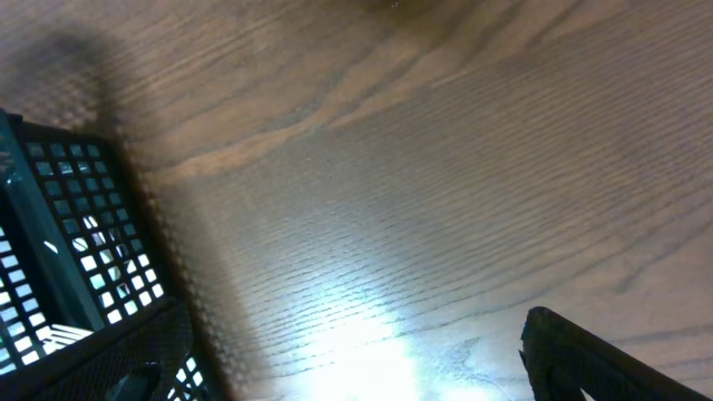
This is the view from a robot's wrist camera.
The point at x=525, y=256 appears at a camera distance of 0.25 m.
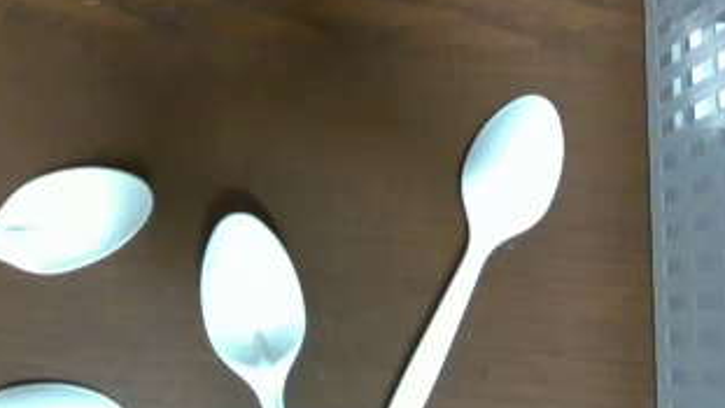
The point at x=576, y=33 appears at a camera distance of 0.33 m.
